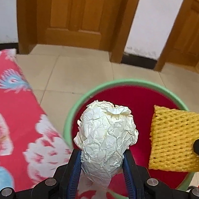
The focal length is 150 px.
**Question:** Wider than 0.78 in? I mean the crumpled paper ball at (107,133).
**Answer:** yes

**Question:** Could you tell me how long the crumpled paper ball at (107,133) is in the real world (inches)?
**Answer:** It's 2.4 in long.

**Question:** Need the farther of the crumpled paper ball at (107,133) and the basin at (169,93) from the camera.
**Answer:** The basin sits farther back.

